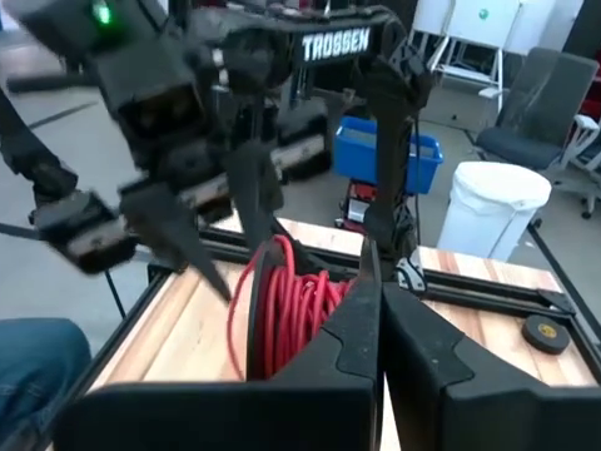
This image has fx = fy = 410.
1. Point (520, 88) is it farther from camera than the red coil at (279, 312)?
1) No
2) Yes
2)
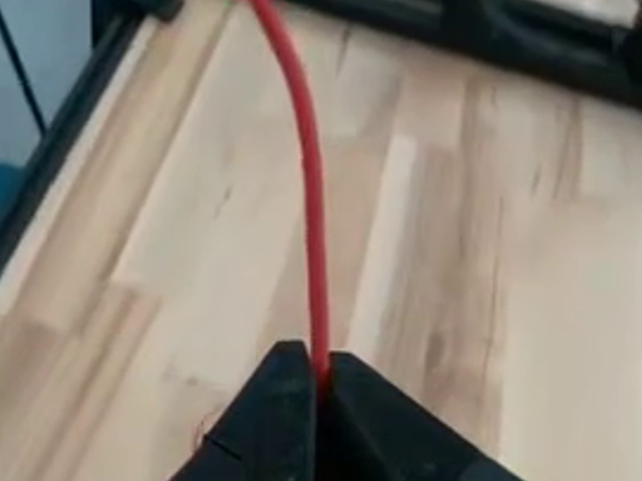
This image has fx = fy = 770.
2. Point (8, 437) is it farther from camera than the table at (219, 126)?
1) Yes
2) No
2)
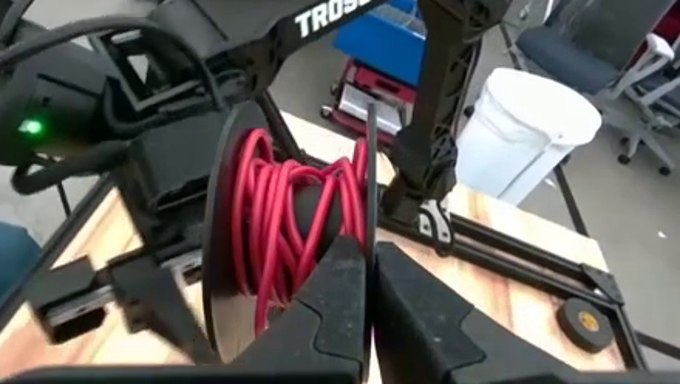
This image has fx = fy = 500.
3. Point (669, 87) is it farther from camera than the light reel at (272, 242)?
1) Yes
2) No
1)
